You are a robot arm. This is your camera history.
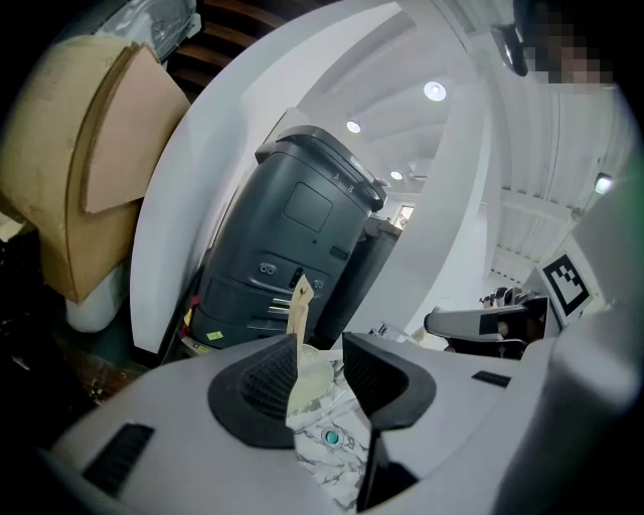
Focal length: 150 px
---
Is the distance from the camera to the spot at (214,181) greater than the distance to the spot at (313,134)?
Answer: Yes.
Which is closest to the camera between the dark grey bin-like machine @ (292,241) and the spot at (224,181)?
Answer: The dark grey bin-like machine @ (292,241).
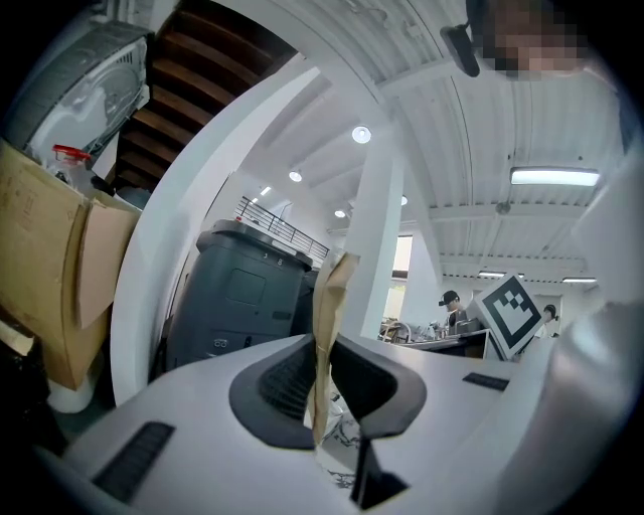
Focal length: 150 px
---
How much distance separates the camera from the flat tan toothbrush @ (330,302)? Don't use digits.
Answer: Nine centimetres.
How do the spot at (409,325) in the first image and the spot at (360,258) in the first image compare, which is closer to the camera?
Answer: The spot at (409,325) in the first image.
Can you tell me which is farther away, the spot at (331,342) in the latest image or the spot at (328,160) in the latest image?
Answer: The spot at (328,160) in the latest image.
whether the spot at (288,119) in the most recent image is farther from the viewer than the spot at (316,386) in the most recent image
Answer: Yes.
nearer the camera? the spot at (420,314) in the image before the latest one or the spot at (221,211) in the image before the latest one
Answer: The spot at (420,314) in the image before the latest one.
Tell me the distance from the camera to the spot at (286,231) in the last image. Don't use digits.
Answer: Six hundred thirty-three centimetres.
